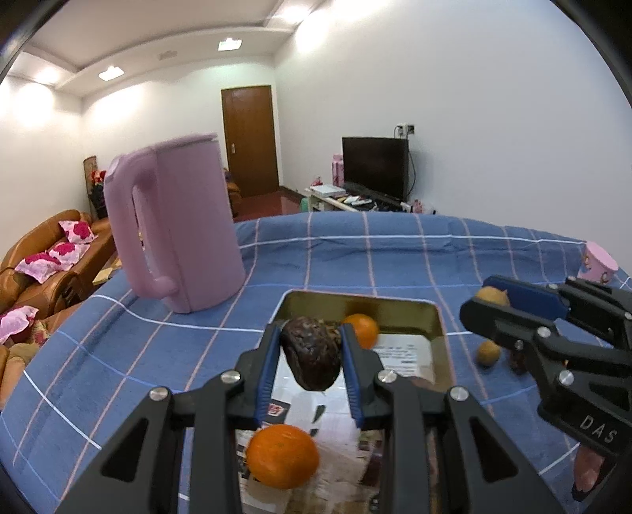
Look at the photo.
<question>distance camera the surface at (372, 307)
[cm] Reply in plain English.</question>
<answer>The distance from the camera to the surface at (372, 307) is 22.6 centimetres.</answer>
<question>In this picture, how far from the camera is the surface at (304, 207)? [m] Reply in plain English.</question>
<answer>The depth of the surface at (304, 207) is 2.661 metres.</answer>
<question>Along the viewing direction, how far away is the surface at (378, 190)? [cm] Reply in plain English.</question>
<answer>Along the camera's viewing axis, the surface at (378, 190) is 172.7 centimetres out.</answer>
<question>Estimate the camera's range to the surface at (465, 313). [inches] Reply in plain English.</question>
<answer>The distance from the camera to the surface at (465, 313) is 4.1 inches.</answer>
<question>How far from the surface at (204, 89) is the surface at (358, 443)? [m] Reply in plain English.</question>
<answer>The straight-line distance between the surface at (358, 443) and the surface at (204, 89) is 4.565 metres.</answer>
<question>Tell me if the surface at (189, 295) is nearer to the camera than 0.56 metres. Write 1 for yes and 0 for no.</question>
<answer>1</answer>
